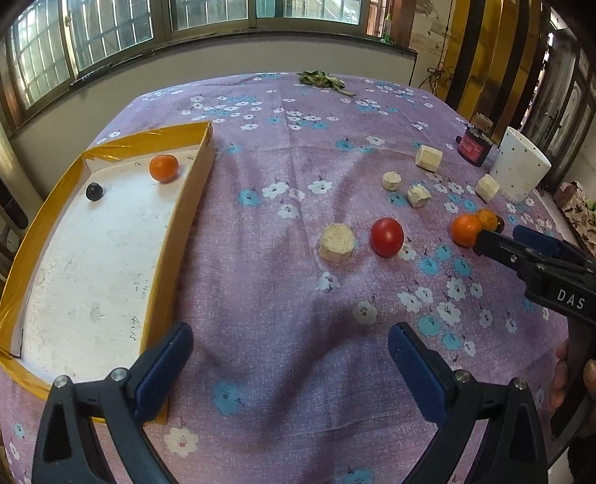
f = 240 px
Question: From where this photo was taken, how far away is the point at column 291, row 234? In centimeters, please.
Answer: 20.5 centimeters

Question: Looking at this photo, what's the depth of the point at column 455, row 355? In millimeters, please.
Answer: 144 millimeters

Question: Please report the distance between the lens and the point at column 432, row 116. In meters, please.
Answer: 0.443 meters

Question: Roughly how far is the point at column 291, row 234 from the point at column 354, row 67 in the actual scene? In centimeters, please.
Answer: 131.1 centimeters

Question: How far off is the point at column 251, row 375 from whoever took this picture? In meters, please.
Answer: 0.135 meters

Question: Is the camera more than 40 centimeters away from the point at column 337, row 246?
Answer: no

